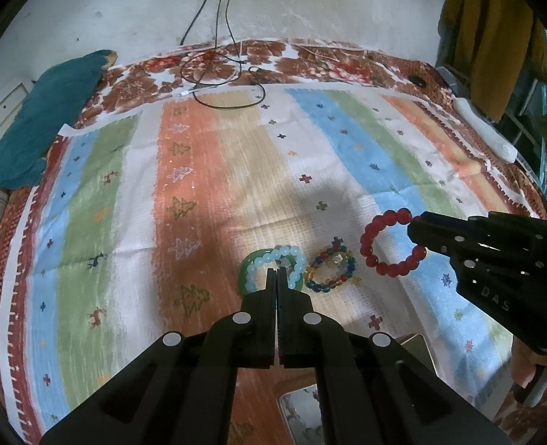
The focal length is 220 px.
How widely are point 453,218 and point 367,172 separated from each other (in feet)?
0.804

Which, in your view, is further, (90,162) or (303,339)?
(90,162)

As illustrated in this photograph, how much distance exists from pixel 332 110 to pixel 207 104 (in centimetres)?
29.7

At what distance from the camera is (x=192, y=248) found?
25.5cm

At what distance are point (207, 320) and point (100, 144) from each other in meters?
0.455

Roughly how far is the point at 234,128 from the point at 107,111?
0.428 meters

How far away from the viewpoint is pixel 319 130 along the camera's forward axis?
16.39 inches

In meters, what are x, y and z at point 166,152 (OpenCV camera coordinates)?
(-0.191, -0.124, 0.348)

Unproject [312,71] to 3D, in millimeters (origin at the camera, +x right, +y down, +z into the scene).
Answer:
(130, -505, 613)

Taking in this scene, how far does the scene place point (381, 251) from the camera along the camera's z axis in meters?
0.271

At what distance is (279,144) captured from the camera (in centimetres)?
37.8

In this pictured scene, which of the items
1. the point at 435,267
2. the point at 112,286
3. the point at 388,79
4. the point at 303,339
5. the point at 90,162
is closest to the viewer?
the point at 303,339

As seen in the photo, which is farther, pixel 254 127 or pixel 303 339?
pixel 254 127

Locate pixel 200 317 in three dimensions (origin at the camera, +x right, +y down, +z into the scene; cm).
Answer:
(-7.7, 9.9, 20.8)

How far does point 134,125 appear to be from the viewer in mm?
397

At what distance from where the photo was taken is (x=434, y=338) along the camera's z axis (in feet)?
0.654

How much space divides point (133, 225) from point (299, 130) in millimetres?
338

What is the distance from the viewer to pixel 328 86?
0.568 m

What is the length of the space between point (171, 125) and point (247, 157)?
19.9cm

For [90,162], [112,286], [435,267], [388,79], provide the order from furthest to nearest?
1. [388,79]
2. [90,162]
3. [435,267]
4. [112,286]

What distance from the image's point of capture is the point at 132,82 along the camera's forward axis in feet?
1.654

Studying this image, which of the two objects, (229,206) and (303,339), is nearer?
(303,339)

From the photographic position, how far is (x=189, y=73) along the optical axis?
0.533 metres
